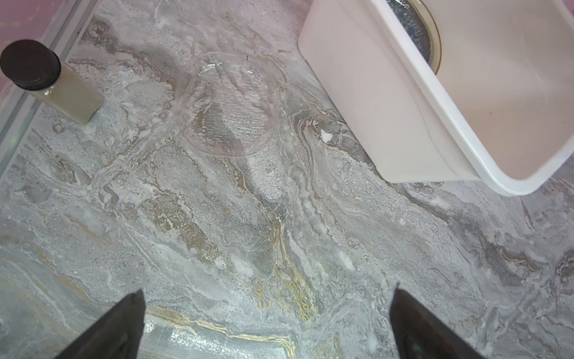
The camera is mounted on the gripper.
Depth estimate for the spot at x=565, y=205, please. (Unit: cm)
About 53.8cm
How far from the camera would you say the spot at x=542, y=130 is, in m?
About 0.318m
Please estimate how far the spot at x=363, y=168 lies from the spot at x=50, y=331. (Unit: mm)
About 453mm
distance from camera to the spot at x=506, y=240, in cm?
About 48.6cm
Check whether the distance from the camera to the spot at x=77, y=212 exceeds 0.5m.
No
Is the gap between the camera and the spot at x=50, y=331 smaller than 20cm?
No
